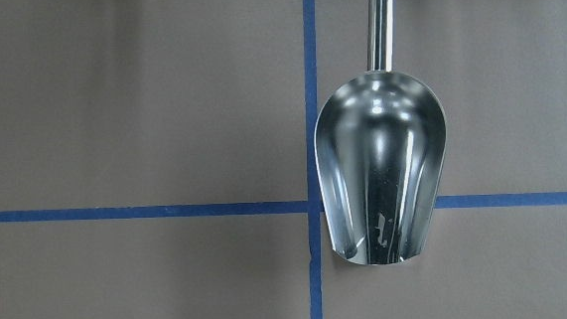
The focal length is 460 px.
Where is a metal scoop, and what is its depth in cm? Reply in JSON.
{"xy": [380, 127], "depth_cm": 34.6}
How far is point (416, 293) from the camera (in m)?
0.37
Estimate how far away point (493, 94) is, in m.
0.37
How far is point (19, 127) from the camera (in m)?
0.41
